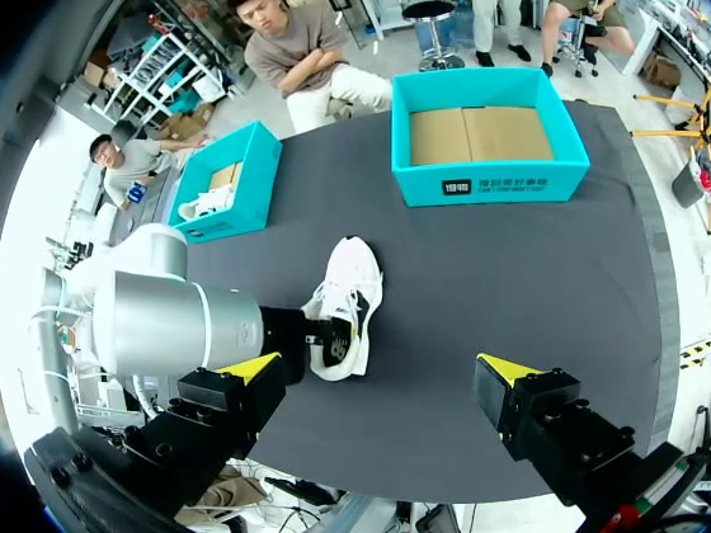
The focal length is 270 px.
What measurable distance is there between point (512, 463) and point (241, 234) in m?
0.899

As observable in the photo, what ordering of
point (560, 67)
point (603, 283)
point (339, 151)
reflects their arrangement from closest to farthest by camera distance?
1. point (603, 283)
2. point (339, 151)
3. point (560, 67)

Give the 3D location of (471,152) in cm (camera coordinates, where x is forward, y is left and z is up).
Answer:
(53.6, -26.5, 26.5)

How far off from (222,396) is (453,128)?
68.9 cm

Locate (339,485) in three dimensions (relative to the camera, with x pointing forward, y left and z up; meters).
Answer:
(0.464, 0.052, -0.507)

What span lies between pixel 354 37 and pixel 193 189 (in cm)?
242.5

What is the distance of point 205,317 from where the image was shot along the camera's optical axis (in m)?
0.226

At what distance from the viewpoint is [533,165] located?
0.353 meters

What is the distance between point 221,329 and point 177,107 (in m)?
4.131

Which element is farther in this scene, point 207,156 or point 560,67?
point 560,67

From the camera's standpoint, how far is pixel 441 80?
1.637ft

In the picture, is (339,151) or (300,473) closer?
(300,473)

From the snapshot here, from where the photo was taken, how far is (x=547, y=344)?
0.390m

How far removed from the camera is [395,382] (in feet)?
1.596

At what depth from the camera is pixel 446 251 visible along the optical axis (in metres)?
0.511

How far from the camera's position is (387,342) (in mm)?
512

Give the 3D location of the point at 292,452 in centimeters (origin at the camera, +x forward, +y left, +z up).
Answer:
(52.6, 16.5, -45.4)

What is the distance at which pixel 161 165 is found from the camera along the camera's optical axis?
5.183 ft

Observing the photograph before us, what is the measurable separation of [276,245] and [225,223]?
0.167 m

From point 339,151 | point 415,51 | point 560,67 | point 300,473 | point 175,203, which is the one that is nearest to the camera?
point 300,473

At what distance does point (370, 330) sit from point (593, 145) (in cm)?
72.2

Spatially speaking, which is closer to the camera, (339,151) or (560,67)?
(339,151)

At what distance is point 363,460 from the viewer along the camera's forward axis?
46.4 centimetres
